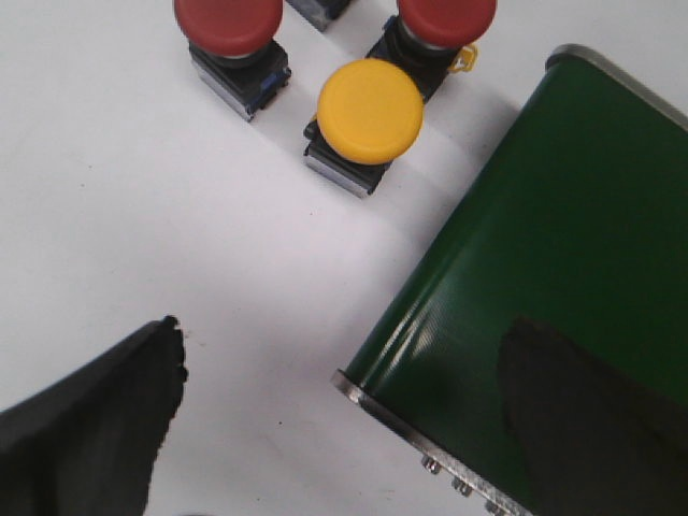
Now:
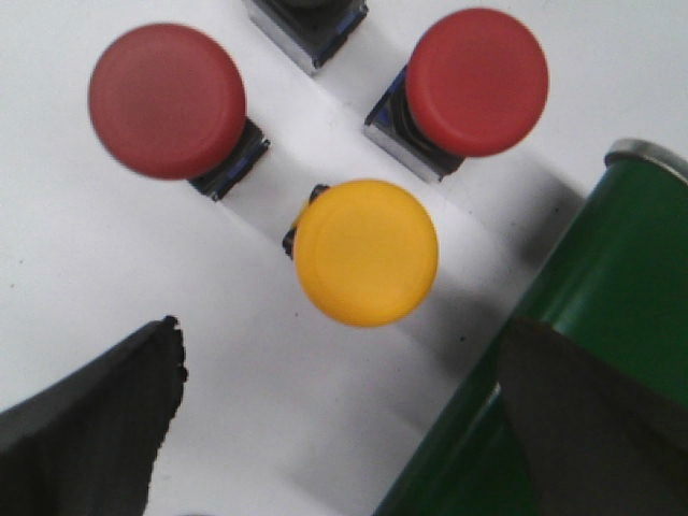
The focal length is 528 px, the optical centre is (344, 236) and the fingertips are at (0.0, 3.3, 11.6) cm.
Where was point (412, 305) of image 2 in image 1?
[402, 146]
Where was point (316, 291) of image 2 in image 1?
[332, 133]
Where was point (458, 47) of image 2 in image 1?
out of view
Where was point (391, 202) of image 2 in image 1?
[388, 72]
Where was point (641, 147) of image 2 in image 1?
[571, 48]
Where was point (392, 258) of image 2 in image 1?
[388, 112]
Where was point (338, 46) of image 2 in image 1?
[343, 6]
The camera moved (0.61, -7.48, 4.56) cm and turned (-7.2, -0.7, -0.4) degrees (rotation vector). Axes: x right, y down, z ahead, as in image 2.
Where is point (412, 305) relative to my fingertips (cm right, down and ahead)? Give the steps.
In image 1: (402, 146)
Lens distortion: small
Without the rotation = (402, 146) rotated by (7.2, 0.7, 0.4) degrees = (411, 76)
Parallax in y = 76 - 305 = -229 px
Pixels from centre = 76 - 236 = -160 px
Depth = (focal length · move down - pixels from centre · move ahead) / parallax = (528 · (-7.48) - (-160) · 4.56) / (-229) = (-3949.44 - (-729.6)) / (-229) = -3219.84 / (-229) = 14.1 cm
Right of the camera = (x - centre x) · depth / focal length = (412 - 344) · 14.1 / 528 = 1.8 cm
Down from the camera = (y - centre y) · depth / focal length = (305 - 236) · 14.1 / 528 = 1.8 cm
Offset = (right, down, depth) - fingertips = (1.8, 1.8, 14.1) - (0.0, 3.3, 11.6) = (1.8, -1.5, 2.5) cm
Is that point where the fingertips would close? no
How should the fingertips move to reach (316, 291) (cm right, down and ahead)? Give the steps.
In image 1: (332, 133)
Lens distortion: small
Without the rotation = (332, 133) rotated by (7.2, 0.7, 0.4) degrees = (339, 62)
Parallax in y = 62 - 291 = -229 px
Pixels from centre = 62 - 236 = -174 px
Depth = (focal length · move down - pixels from centre · move ahead) / parallax = (528 · (-7.48) - (-174) · 4.56) / (-229) = (-3949.44 - (-793.44)) / (-229) = -3156 / (-229) = 13.8 cm
Right of the camera = (x - centre x) · depth / focal length = (316 - 344) · 13.8 / 528 = -0.7 cm
Down from the camera = (y - centre y) · depth / focal length = (291 - 236) · 13.8 / 528 = 1.4 cm
Offset = (right, down, depth) - fingertips = (-0.7, 1.4, 13.8) - (0.0, 3.3, 11.6) = (-0.7, -1.9, 2.2) cm
Is that point where the fingertips would close? no
